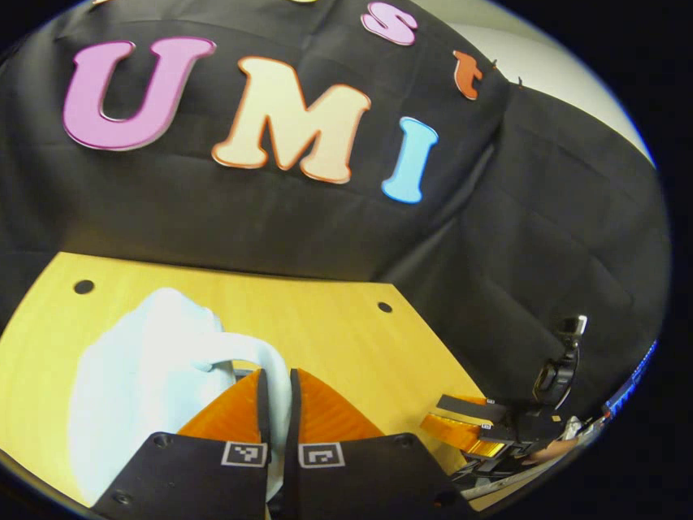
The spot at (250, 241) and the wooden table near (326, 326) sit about 305 mm from each other.
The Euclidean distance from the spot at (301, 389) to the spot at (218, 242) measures 562 mm.
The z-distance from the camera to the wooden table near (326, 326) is 619 mm.
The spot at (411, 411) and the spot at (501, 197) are 909 mm apart.
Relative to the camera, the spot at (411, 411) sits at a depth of 463 mm.
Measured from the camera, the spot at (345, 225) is 712 mm away.
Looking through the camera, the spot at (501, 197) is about 893 mm away.
